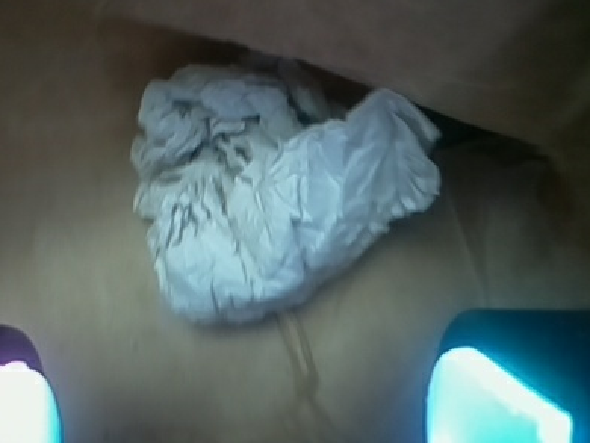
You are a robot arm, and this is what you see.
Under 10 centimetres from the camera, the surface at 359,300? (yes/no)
no
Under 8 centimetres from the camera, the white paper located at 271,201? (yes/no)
no
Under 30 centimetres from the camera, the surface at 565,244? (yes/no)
yes
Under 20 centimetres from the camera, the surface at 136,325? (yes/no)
yes
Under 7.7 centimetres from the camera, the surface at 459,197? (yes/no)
no
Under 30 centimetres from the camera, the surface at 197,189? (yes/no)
yes
